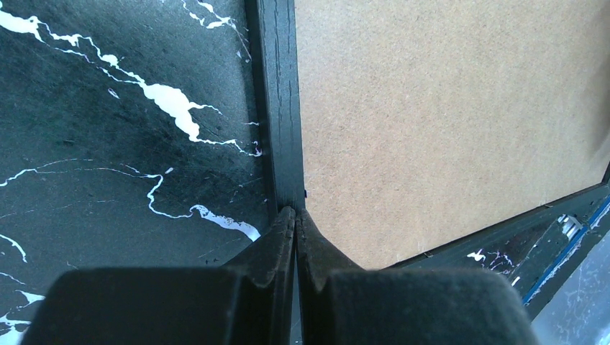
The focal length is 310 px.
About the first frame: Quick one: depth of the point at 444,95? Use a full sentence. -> From the lens, the point at 444,95 is about 17.3 cm away.
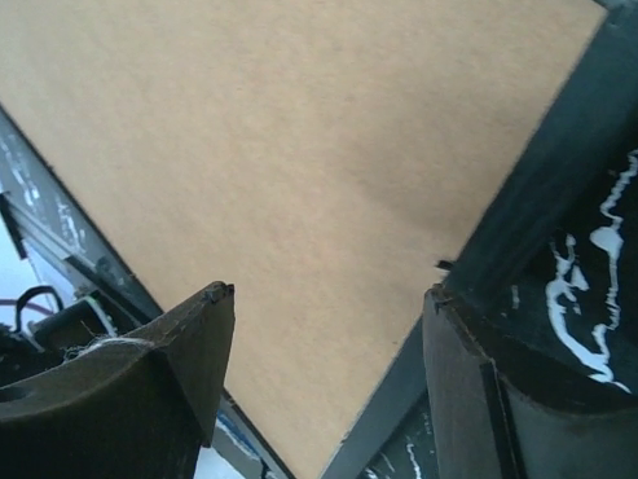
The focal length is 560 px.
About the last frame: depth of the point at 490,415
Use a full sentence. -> Seen from the camera, the point at 490,415 lies at a depth of 7.5 cm.
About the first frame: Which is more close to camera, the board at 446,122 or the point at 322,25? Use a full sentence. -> Out of the board at 446,122 and the point at 322,25, closest to the camera is the point at 322,25.
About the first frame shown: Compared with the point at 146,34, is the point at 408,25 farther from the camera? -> Yes
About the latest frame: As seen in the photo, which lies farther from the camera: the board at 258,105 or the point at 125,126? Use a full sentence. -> Out of the board at 258,105 and the point at 125,126, the one further from the camera is the point at 125,126.
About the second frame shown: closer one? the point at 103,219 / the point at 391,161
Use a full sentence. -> Of the point at 103,219 and the point at 391,161, the camera is closer to the point at 391,161.
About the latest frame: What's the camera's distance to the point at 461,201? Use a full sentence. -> The camera is separated from the point at 461,201 by 15.3 cm.
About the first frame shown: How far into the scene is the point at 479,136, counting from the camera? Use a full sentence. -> The depth of the point at 479,136 is 19.9 cm.
